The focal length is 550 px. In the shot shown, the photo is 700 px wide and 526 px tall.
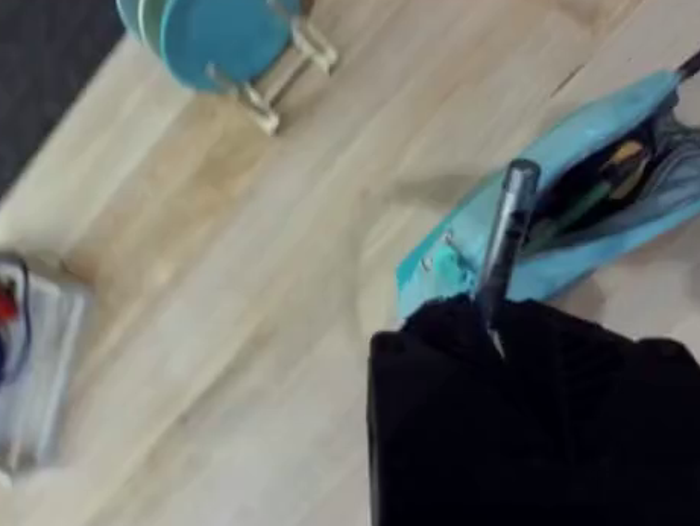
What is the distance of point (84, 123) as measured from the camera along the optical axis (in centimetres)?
51.8

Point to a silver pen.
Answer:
[506,233]

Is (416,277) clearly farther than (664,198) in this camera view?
Yes

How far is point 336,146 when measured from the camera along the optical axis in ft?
1.504

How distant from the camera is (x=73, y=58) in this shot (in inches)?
60.36

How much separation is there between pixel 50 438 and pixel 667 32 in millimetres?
626

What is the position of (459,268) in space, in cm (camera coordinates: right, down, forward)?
(6.7, 0.3, 33.5)

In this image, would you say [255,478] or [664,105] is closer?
[664,105]

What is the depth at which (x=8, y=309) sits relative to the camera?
1.593 ft

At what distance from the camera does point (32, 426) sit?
0.525 meters

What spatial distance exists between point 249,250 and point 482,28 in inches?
10.19

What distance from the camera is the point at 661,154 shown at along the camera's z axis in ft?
1.212

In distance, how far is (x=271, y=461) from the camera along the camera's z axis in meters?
0.477

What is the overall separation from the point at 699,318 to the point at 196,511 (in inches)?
17.40

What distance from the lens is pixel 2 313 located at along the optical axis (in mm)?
485

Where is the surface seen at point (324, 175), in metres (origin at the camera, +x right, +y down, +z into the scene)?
(-0.021, -0.073, 0.462)

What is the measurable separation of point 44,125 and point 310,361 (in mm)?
1454

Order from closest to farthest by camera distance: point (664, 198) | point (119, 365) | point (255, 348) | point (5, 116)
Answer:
point (664, 198), point (255, 348), point (119, 365), point (5, 116)
